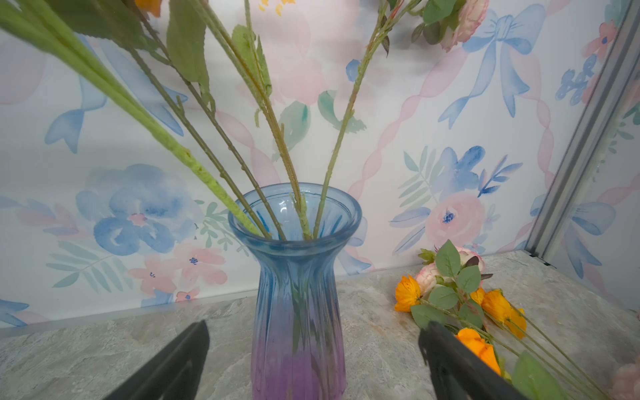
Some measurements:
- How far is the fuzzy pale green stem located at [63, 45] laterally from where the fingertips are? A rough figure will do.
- 0.10 m left
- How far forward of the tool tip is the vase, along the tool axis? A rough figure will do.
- 0.07 m
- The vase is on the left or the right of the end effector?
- left
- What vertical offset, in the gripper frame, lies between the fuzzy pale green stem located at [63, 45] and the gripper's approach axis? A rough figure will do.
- 0.10 m up
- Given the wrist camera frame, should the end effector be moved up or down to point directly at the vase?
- down
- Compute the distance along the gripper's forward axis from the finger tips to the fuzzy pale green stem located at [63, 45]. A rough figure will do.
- 0.05 m
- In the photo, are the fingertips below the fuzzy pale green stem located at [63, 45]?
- yes
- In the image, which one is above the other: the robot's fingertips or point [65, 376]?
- the robot's fingertips
